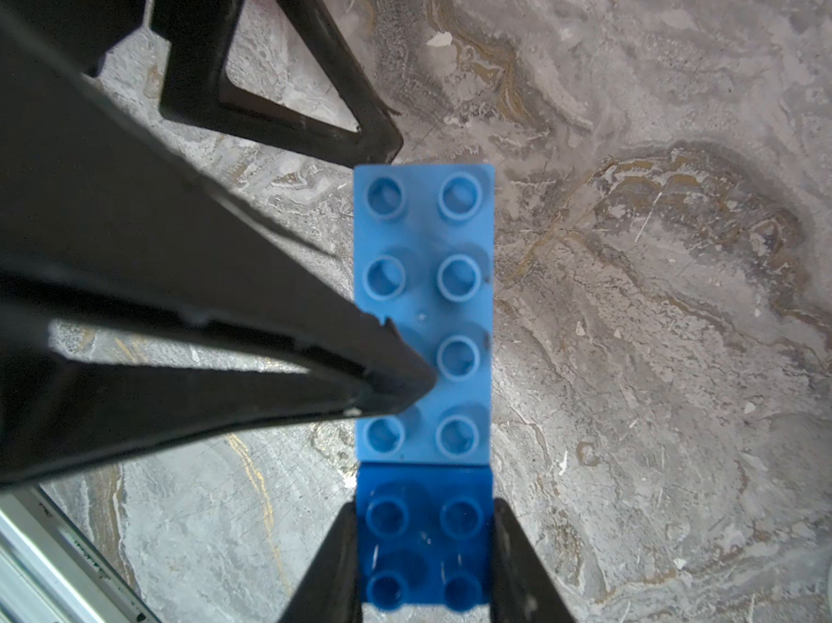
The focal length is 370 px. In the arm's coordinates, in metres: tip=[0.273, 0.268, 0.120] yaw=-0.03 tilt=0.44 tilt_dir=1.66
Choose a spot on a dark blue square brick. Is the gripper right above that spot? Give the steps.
Dark blue square brick: at (421, 550)
Where the gripper would land: (429, 523)
Offset right in the picture ≈ -0.001 m
Offset up in the picture ≈ 0.000 m
Picture right, in the arm's axes = (cos(yaw), sin(yaw)) = (cos(-0.03), sin(-0.03)) = (1.000, -0.030)
Picture up, in the arm's axes = (-sin(yaw), cos(yaw)) = (0.030, 1.000)
Move = offset right × picture right + offset up × picture up = -0.001 × (1.000, -0.030) + 0.000 × (0.030, 1.000) = (-0.001, 0.000) m
New position = tip + move = (0.273, 0.268) + (-0.001, 0.000) = (0.272, 0.268) m
Length of the move = √((-0.001)² + 0.000²) = 0.001 m
Lined up (within 0.02 m)? 0.001 < 0.02, so yes
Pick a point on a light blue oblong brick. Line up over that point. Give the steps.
Light blue oblong brick: at (459, 200)
Where the gripper would land: (429, 523)
Offset right in the picture ≈ 0.007 m
Offset up in the picture ≈ 0.075 m
Picture right, in the arm's axes = (cos(yaw), sin(yaw)) = (cos(-0.03), sin(-0.03)) = (1.000, -0.030)
Picture up, in the arm's axes = (-sin(yaw), cos(yaw)) = (0.030, 1.000)
Move = offset right × picture right + offset up × picture up = 0.007 × (1.000, -0.030) + 0.075 × (0.030, 1.000) = (0.009, 0.075) m
New position = tip + move = (0.273, 0.268) + (0.009, 0.075) = (0.282, 0.343) m
Length of the move = √(0.009² + 0.075²) = 0.076 m
Lined up before the move (within 0.02 m)? 0.076 ≥ 0.02, so no
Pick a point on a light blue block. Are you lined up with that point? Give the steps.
Light blue block: at (462, 243)
Where the gripper would land: (429, 523)
Offset right in the picture ≈ 0.007 m
Offset up in the picture ≈ 0.066 m
Picture right, in the arm's axes = (cos(yaw), sin(yaw)) = (cos(-0.03), sin(-0.03)) = (1.000, -0.030)
Picture up, in the arm's axes = (-sin(yaw), cos(yaw)) = (0.030, 1.000)
Move = offset right × picture right + offset up × picture up = 0.007 × (1.000, -0.030) + 0.066 × (0.030, 1.000) = (0.009, 0.066) m
New position = tip + move = (0.273, 0.268) + (0.009, 0.066) = (0.282, 0.334) m
Length of the move = √(0.009² + 0.066²) = 0.067 m
Lined up (within 0.02 m)? 0.067 ≥ 0.02, so no
